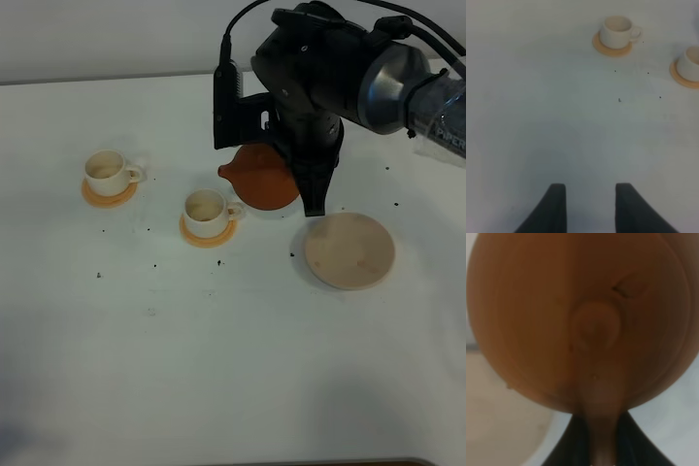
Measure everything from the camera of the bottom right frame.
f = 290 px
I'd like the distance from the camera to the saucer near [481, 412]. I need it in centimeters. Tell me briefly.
Around 22.0 cm.

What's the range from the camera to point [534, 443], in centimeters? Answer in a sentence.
The camera is 24.7 cm from point [534, 443].

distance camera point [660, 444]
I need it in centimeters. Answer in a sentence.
Point [660, 444] sits about 28.8 cm away.

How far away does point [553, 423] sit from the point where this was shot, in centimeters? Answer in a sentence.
Its depth is about 25.2 cm.

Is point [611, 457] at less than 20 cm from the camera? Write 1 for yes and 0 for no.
1

